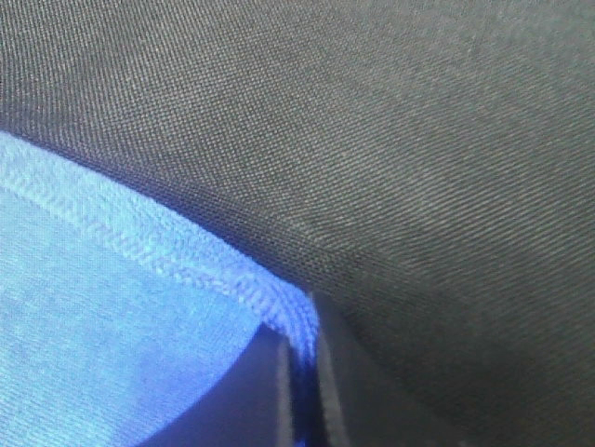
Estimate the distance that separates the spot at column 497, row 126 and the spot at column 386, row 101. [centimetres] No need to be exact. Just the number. 3
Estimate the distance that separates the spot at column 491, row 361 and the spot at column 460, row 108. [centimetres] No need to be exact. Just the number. 7
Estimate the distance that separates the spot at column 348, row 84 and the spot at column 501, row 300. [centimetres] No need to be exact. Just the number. 8
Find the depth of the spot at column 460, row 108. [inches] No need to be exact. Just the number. 6
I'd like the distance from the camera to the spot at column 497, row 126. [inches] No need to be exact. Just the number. 6
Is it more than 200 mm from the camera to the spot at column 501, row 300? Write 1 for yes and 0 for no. 0
